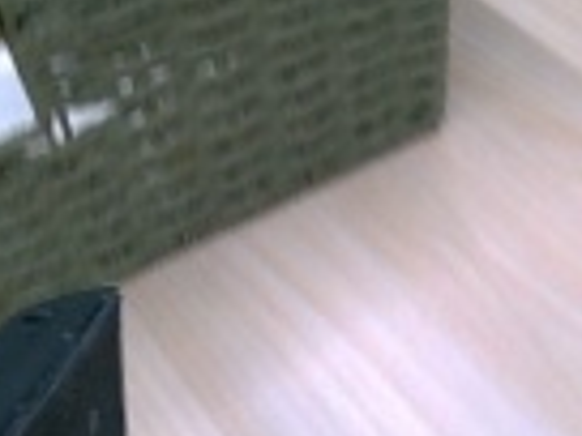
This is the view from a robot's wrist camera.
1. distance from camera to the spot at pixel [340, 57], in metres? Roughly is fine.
0.32 m
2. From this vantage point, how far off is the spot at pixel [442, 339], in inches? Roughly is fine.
12 in
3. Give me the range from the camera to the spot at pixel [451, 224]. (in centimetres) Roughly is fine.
34 cm
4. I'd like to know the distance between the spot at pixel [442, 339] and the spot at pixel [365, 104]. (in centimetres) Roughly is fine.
9 cm
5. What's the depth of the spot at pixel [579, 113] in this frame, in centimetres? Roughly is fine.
37 cm
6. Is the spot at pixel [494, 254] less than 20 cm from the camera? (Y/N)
N
